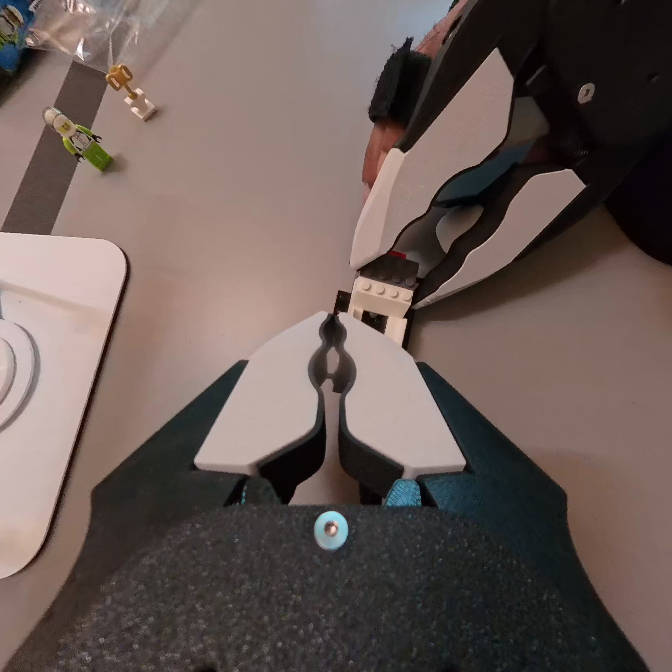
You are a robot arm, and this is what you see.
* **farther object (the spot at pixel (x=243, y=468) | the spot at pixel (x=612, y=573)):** spot at pixel (x=612, y=573)
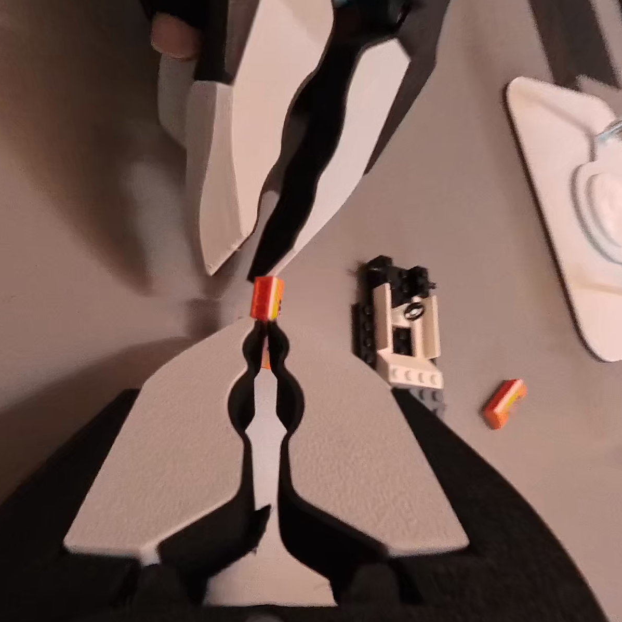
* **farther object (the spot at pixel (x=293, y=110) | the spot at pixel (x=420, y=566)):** spot at pixel (x=293, y=110)
